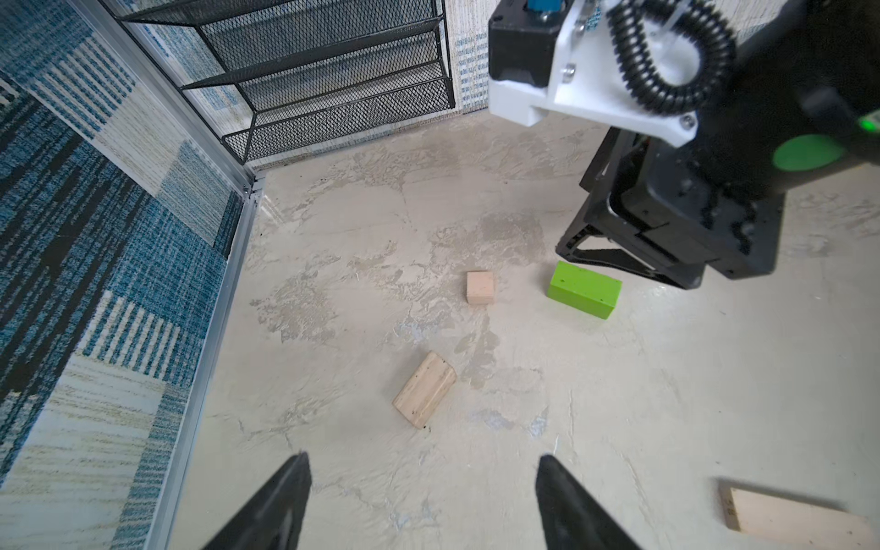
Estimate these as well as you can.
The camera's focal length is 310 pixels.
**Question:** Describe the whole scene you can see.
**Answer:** You are looking down at a pale, worn-looking surface with a green block and several plain wooden blocks spread across it. Another black and white robotic gripper reaches in from the upper right, and two dark fingers show at the bottom edge. A black mesh rack stands at the back, with blue and white patterned material along the left side and behind it.

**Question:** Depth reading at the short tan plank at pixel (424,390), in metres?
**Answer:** ~0.286 m

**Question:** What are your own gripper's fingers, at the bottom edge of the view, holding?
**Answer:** Nothing

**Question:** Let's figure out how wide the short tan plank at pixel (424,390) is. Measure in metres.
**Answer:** ~0.034 m

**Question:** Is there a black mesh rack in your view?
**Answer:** Yes, there is a black mesh rack at the top of the view.

